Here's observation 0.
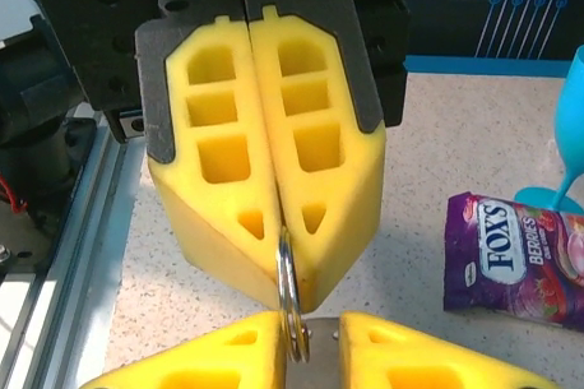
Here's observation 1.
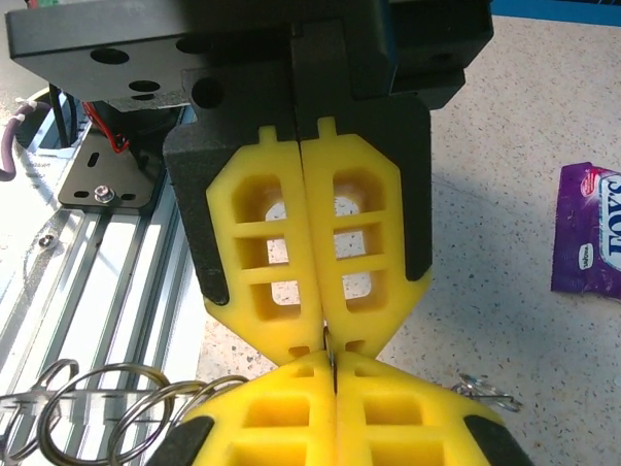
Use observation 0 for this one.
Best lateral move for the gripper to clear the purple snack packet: left.
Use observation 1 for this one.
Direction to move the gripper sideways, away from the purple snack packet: left.
